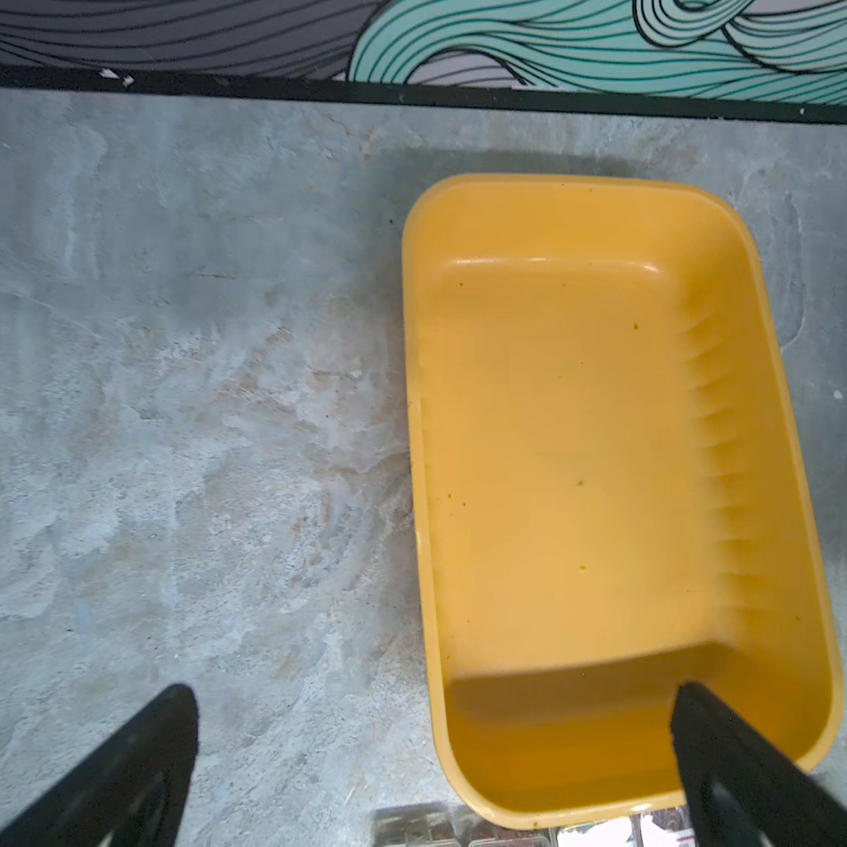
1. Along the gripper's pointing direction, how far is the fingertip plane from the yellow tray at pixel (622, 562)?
Approx. 202 millimeters
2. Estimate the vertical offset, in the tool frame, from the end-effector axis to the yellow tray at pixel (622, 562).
144 millimeters down
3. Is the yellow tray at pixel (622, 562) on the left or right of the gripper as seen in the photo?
Right
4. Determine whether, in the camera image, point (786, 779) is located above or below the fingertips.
Below
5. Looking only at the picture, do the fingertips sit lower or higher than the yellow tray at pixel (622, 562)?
Lower
